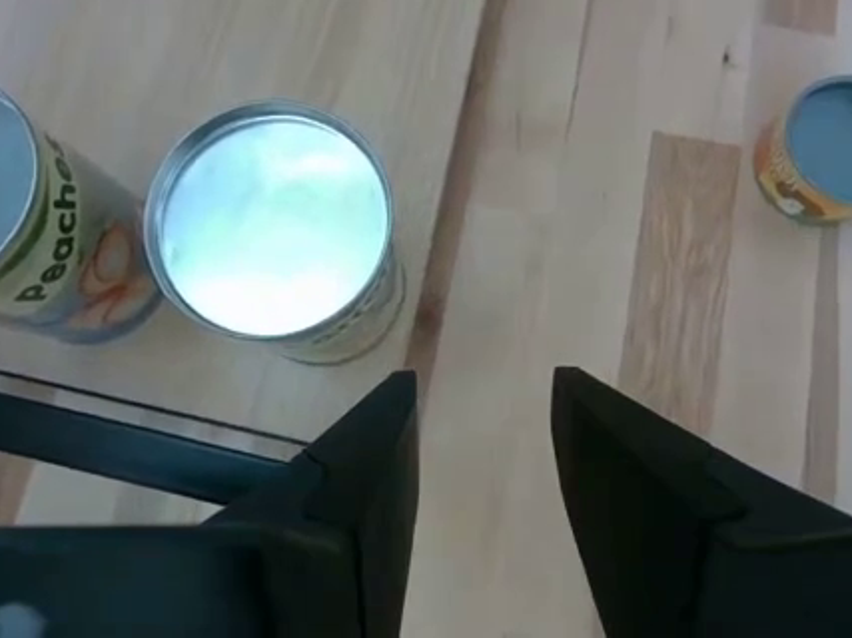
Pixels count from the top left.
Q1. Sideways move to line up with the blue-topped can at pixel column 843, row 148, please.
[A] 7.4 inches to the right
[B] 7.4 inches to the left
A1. A

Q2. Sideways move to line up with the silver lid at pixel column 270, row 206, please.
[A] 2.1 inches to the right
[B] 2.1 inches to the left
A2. B

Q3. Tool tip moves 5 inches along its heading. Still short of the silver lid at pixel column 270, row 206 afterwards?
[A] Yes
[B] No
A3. B

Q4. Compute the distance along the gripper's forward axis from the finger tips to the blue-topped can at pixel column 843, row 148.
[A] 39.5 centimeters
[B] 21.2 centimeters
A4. B

